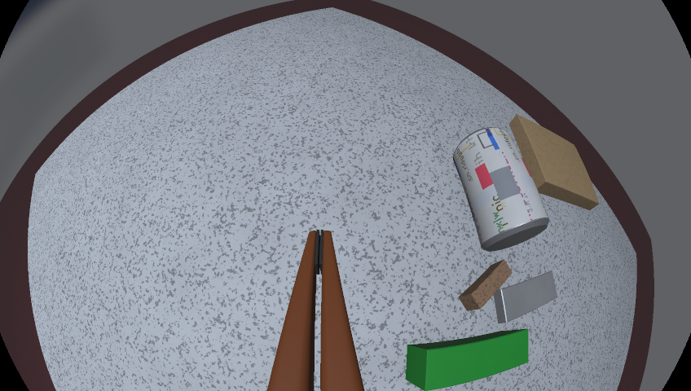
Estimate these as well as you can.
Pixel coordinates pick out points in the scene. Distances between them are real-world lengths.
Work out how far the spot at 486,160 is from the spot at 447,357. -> 17 cm
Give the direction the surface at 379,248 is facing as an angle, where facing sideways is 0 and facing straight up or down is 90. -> 90 degrees
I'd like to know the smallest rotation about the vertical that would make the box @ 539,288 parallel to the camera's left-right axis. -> 4 degrees
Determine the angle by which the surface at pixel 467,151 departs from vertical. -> 17 degrees
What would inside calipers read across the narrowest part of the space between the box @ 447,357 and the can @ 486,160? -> 8 cm
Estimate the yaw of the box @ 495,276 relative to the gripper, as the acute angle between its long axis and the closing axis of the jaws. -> 28 degrees
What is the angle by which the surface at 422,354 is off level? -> 90 degrees
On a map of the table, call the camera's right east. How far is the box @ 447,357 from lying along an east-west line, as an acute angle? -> 3 degrees
